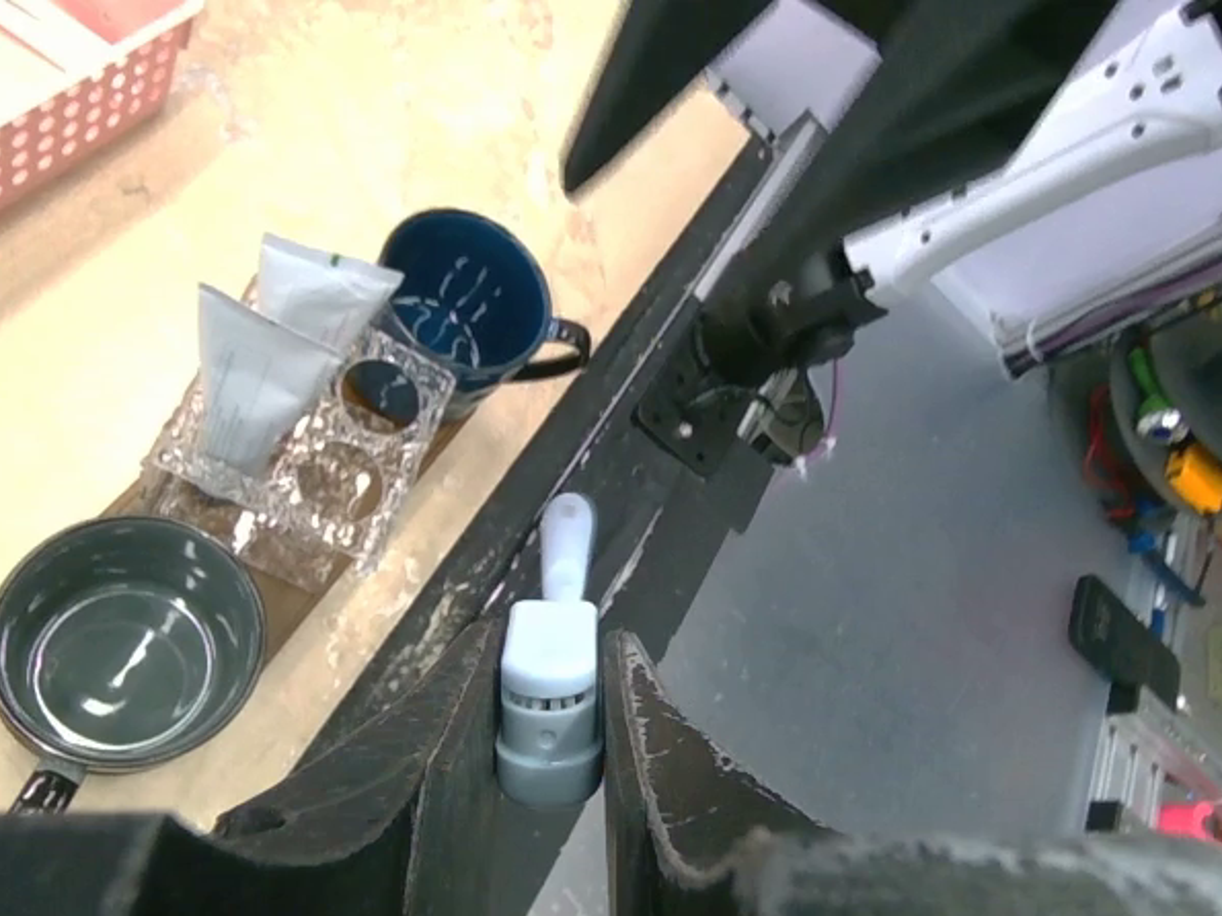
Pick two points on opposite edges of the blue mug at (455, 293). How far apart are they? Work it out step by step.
Real size ≈ 9.5 cm
Edges: (402, 222), (522, 381)
Apparent size = √((522 - 402)² + (381 - 222)²) = 199 px
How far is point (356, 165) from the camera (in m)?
0.549
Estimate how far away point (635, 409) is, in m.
0.600
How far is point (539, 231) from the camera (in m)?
0.608
